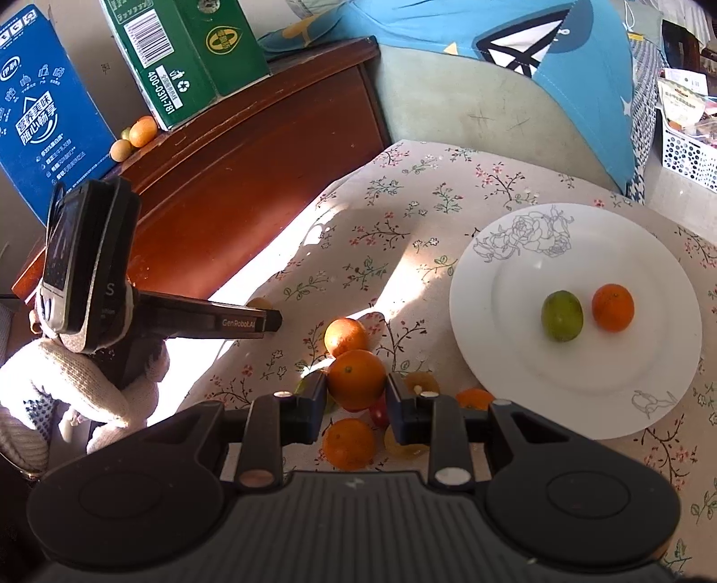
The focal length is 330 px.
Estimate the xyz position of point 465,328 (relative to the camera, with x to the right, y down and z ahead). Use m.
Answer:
(0.076, 0.018, 0.217)

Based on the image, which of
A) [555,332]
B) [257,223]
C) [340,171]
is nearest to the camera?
[555,332]

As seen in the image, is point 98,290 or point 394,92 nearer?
point 98,290

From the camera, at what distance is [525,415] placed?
0.249 ft

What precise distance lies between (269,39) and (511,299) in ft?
2.02

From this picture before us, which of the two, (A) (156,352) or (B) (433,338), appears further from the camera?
(B) (433,338)

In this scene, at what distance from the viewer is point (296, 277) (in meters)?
0.33

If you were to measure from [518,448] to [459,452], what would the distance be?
1.3 centimetres

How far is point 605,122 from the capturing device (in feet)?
0.69

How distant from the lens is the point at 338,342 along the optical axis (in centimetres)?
23.4

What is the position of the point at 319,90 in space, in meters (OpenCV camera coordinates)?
(-0.039, -0.246, 0.334)

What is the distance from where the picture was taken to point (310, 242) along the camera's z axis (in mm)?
355

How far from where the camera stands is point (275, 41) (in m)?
0.45

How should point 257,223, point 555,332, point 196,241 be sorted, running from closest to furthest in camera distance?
point 555,332
point 196,241
point 257,223

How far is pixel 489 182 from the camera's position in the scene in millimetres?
318

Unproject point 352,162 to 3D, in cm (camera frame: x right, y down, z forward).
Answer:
(-0.2, -18.4, 41.7)

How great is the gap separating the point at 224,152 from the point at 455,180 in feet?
0.81

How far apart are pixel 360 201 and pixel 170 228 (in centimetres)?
20.9

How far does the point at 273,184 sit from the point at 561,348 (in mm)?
329

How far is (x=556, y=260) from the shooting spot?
9.15 inches

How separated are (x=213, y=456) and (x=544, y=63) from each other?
0.36 metres

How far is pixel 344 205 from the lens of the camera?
14.60 inches
